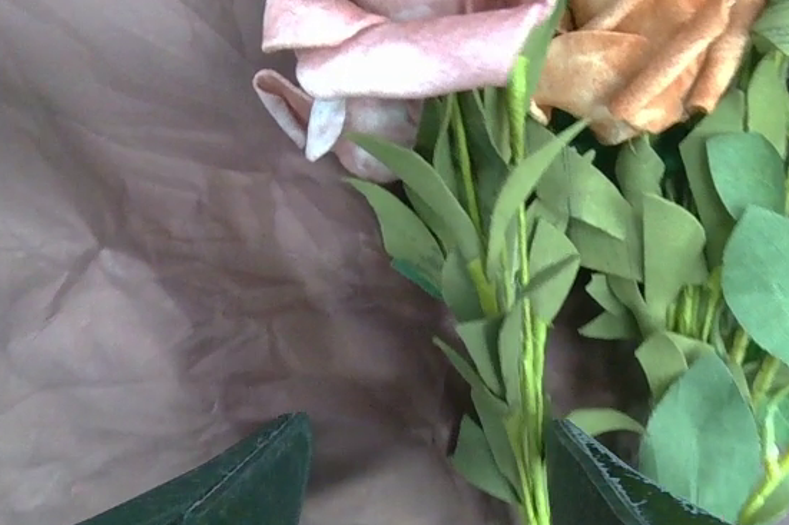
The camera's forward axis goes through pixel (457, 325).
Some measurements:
Tell me where the pink bloom is, measured from the fingertips: x, y, z in m, camera axes x right, y down, z forward.

(-0.004, -0.076, -0.036)

